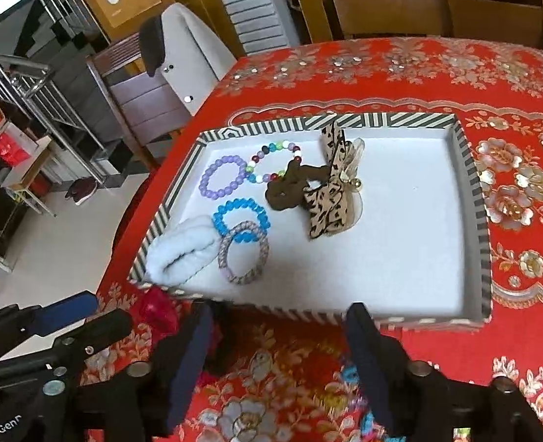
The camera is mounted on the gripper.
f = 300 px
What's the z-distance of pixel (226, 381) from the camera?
0.23m
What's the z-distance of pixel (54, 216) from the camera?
2.11m
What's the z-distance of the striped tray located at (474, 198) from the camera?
0.23m
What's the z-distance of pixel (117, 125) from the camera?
2.14m
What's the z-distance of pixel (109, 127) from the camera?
2.08m
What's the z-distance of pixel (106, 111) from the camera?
2.07m
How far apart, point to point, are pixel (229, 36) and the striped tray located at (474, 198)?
1.11m
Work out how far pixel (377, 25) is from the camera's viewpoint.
0.80m
